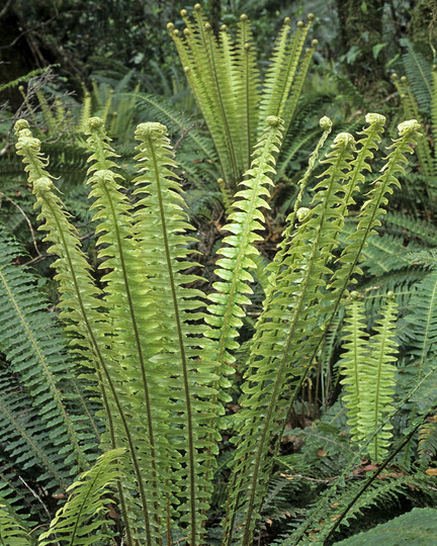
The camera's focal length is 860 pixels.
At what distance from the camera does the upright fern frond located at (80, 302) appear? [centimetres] Estimated at 137cm.
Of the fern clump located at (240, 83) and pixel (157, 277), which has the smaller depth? pixel (157, 277)
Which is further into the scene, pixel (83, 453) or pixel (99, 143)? That's pixel (83, 453).
